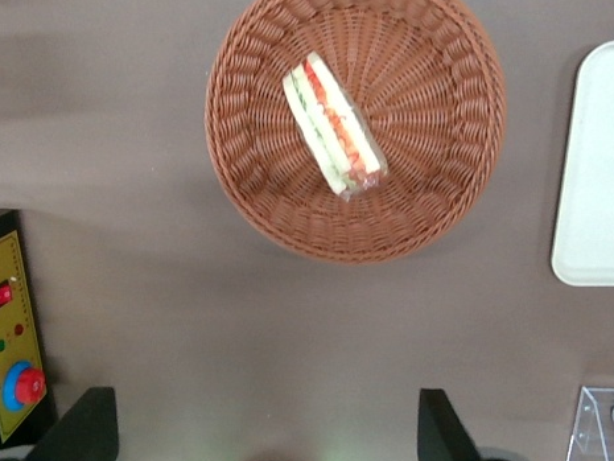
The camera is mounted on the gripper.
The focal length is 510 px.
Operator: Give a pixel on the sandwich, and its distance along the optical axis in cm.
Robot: (334, 126), 46.3cm
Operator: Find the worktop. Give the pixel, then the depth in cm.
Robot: (148, 304), 64.3cm
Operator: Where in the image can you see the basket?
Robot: (437, 192)
